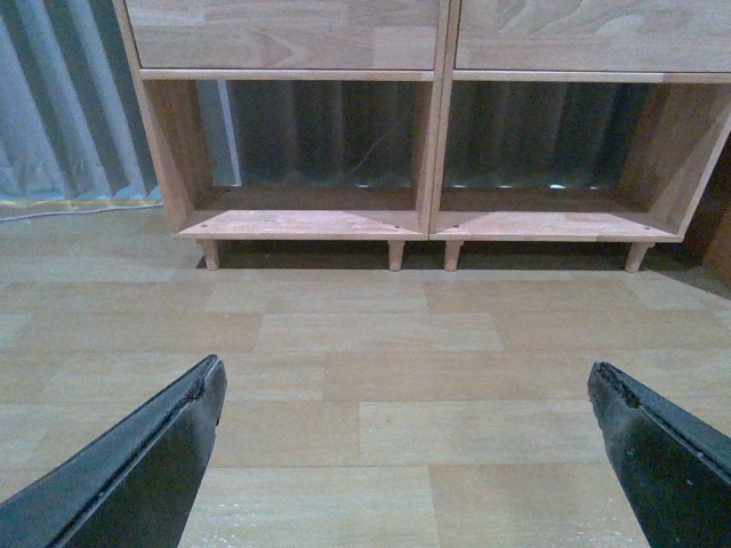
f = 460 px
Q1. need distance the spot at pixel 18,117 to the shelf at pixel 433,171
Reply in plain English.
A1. Just about 1.123 meters.

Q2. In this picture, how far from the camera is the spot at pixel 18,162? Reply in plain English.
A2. 1.290 meters.

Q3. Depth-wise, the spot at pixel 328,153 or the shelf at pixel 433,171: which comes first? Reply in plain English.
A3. Looks like the shelf at pixel 433,171.

